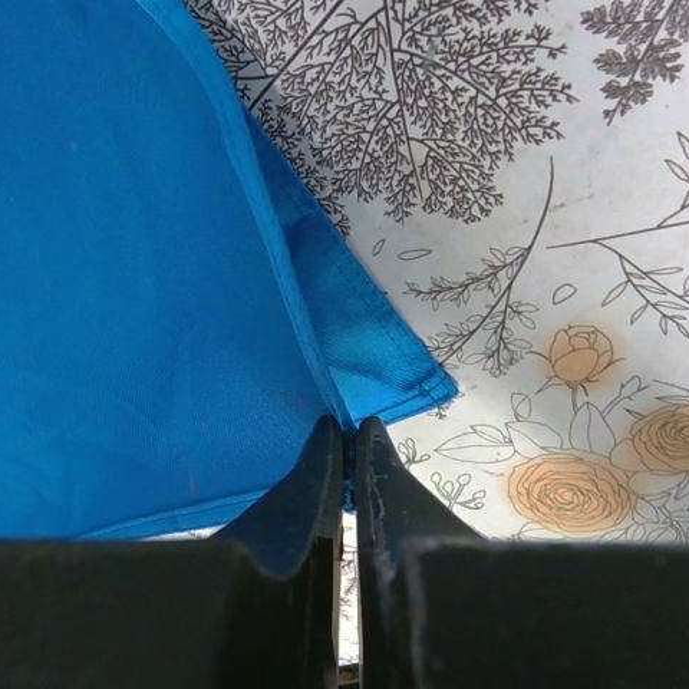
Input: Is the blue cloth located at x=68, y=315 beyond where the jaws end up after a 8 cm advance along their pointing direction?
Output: no
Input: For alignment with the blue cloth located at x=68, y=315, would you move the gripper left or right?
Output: left
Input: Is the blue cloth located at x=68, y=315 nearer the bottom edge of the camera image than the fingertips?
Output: no
